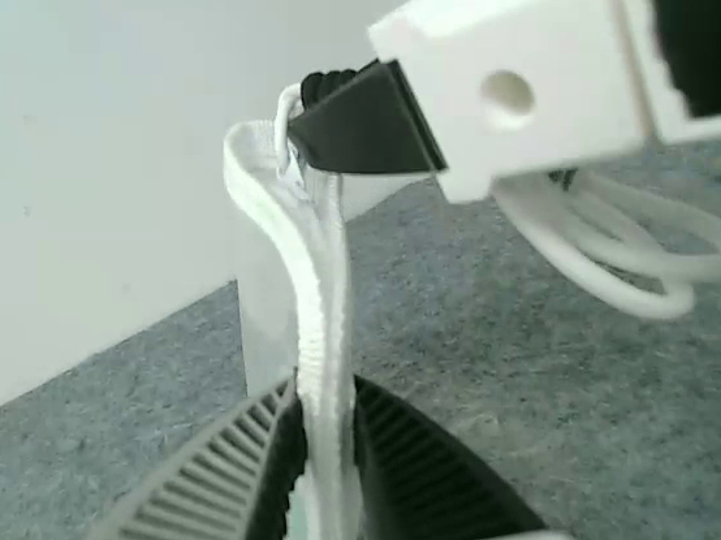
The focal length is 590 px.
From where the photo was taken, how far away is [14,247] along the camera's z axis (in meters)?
0.451

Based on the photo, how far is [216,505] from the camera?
0.085 metres

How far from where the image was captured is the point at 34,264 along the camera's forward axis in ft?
1.523

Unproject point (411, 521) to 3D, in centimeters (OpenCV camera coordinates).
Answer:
(0.7, 3.5, 8.1)

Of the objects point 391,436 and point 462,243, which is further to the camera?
point 462,243

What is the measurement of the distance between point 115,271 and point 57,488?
0.582 ft

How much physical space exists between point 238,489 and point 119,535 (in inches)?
0.67

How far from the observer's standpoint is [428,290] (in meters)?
0.392

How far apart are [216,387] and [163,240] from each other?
0.147m

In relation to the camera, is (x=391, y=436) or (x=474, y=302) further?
(x=474, y=302)

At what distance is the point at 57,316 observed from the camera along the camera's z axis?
19.35 inches

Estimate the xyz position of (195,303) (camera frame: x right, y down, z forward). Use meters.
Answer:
(-0.140, 0.029, 0.503)

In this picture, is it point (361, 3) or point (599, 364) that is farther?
point (361, 3)

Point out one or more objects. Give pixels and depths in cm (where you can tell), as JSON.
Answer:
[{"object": "white zip-pull ring", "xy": [286, 111]}, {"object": "pouch", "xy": [312, 297], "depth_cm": 12.5}]

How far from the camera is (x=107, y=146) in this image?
0.442 metres

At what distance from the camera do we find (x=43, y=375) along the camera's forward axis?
51.6 cm

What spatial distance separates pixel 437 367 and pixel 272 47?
28.3cm

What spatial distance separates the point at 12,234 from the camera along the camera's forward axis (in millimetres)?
444
